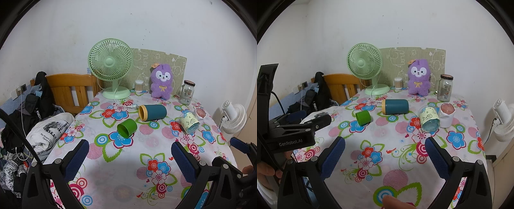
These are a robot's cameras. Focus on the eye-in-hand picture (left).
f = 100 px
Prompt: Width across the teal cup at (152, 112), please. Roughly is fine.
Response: Approx. 0.07 meters.

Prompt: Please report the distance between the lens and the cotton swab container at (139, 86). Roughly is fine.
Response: Approx. 0.62 meters.

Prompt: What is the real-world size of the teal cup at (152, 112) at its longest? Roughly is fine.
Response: Approx. 0.12 meters.

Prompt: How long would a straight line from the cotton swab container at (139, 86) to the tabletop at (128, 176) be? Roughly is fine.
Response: Approx. 0.53 meters.

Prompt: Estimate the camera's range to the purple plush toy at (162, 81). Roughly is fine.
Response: Approx. 0.53 meters.

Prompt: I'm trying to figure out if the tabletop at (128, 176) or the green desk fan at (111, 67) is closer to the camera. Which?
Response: The tabletop.

